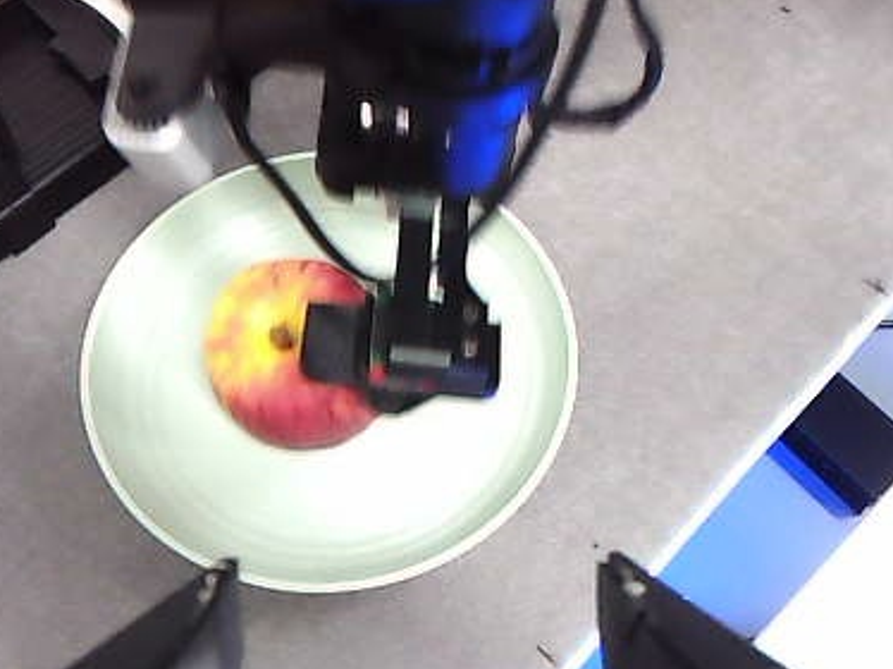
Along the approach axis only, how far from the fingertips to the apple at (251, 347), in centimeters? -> Approx. 26.4 centimeters.
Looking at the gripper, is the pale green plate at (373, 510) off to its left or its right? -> Left.
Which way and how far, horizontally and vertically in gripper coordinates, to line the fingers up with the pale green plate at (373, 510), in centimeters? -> The gripper should go 2.0 centimeters left and 13.0 centimeters down.
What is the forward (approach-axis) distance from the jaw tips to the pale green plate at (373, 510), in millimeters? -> 279 millimeters more.
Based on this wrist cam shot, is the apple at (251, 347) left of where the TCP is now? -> Yes
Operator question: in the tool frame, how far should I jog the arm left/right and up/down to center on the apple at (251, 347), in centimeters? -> The in-plane displacement from the gripper axis to the apple at (251, 347) amounts to 6.2 centimeters left and 5.6 centimeters down.
